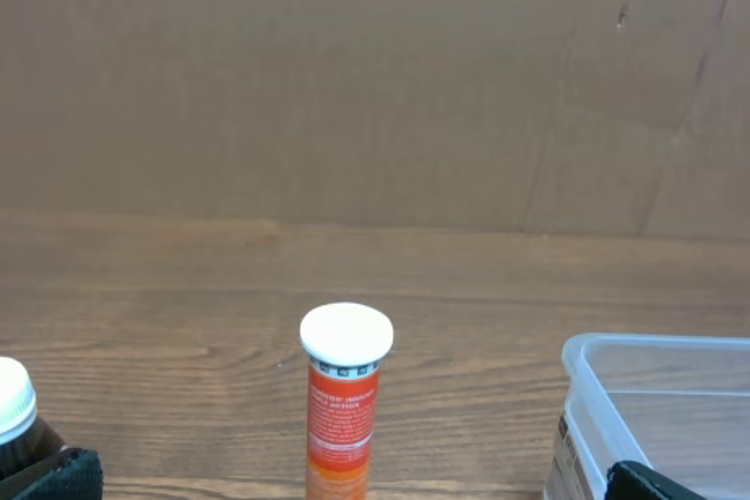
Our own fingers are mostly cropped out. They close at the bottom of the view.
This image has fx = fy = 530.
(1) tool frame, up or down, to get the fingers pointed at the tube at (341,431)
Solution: down
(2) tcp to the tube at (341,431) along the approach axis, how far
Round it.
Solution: 8cm
